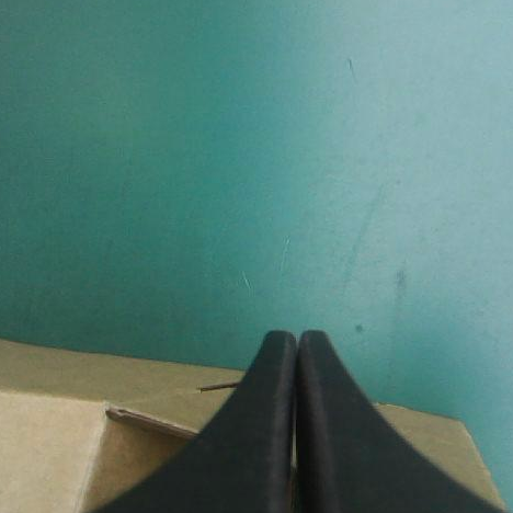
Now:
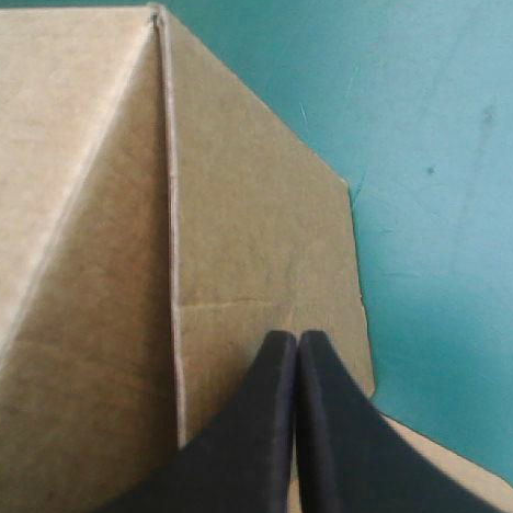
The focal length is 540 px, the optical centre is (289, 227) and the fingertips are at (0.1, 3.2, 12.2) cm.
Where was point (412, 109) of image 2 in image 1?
[338, 274]
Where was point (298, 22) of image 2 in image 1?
[234, 204]
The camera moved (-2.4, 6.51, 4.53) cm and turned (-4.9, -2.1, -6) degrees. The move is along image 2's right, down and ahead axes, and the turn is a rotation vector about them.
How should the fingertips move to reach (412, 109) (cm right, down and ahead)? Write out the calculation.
Match in image 1: (338, 274)
Lens distortion: small
Corrected for the turn = (338, 274) rotated by (4.9, 2.1, 6) degrees = (355, 234)
Disparity in y = 234 - 109 = 125 px
Pixels from centre = 234 - 227 = 7 px
Depth = (focal length · move down - pixels from centre · move ahead) / disparity = (540 · 6.51 - 7 · 4.53) / 125 = (3515.4 - 31.71) / 125 = 3483.69 / 125 = 27.9 cm
Right of the camera = (x - centre x) · depth / focal length = (412 - 289) · 27.9 / 540 = 6.4 cm
Down from the camera = (y - centre y) · depth / focal length = (109 - 227) · 27.9 / 540 = -6.1 cm
Offset = (right, down, depth) - fingertips = (6.4, -6.1, 27.9) - (0.1, 3.2, 12.2) = (6.3, -9.3, 15.7) cm
Between the fingers? no
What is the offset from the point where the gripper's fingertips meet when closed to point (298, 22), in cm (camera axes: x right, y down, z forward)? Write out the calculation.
Match in image 1: (234, 204)
Lens distortion: small
Corrected for the turn = (234, 204) rotated by (4.9, 2.1, 6) degrees = (259, 153)
Disparity in y = 153 - 22 = 131 px
Pixels from centre = 153 - 227 = -74 px
Depth = (focal length · move down - pixels from centre · move ahead) / disparity = (540 · 6.51 - (-74) · 4.53) / 131 = (3515.4 - (-335.22)) / 131 = 3850.62 / 131 = 29.4 cm
Right of the camera = (x - centre x) · depth / focal length = (298 - 289) · 29.4 / 540 = 0.5 cm
Down from the camera = (y - centre y) · depth / focal length = (22 - 227) · 29.4 / 540 = -11.2 cm
Offset = (right, down, depth) - fingertips = (0.5, -11.2, 29.4) - (0.1, 3.2, 12.2) = (0.4, -14.4, 17.2) cm
Between the fingers? no
